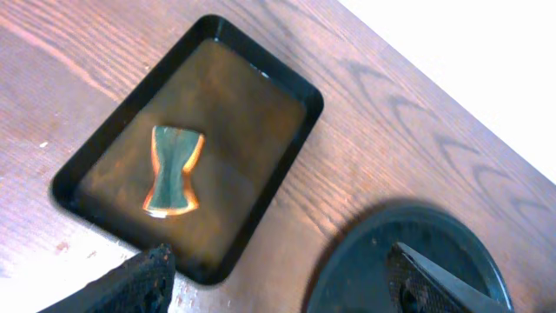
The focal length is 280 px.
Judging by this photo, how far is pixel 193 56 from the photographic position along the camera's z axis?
1.179ft

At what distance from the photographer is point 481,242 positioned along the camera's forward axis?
1.434ft

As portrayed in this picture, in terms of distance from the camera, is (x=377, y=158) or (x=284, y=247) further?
(x=377, y=158)

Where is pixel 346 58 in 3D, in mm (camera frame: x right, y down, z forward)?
(106, -157, 450)

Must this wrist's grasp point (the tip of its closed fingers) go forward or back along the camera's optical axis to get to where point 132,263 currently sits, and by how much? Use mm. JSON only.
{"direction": "back", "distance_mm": 20}

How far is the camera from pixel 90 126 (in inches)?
11.99

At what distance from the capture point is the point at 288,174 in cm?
37.5

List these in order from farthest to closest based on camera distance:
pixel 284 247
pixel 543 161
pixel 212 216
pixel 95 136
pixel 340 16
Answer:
pixel 543 161 > pixel 340 16 > pixel 284 247 > pixel 212 216 > pixel 95 136

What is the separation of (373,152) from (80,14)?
422 mm

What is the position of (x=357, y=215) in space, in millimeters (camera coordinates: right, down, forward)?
(109, 82, 396)

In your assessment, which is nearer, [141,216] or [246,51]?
[141,216]

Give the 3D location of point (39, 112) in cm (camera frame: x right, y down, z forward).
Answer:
(-25.1, -4.6, 29.1)

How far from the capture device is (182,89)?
34.5cm

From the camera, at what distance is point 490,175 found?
50.7cm

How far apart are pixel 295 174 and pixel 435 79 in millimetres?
330

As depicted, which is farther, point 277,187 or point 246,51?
point 246,51

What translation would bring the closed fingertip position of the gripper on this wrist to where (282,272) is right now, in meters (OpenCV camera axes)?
(0.004, 0.107, 0.248)

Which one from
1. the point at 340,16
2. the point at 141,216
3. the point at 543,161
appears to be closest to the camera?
the point at 141,216

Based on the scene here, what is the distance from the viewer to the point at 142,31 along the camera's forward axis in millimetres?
347

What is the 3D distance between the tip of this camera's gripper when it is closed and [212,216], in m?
0.246

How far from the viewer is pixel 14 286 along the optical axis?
0.846ft

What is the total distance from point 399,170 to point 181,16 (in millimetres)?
384

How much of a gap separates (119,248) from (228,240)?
112 mm

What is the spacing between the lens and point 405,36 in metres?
0.461

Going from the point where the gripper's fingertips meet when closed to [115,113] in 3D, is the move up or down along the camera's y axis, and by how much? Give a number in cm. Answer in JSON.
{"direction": "up", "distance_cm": 7.8}

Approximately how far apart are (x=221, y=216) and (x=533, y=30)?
1.532 feet

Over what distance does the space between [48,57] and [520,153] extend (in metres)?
0.772
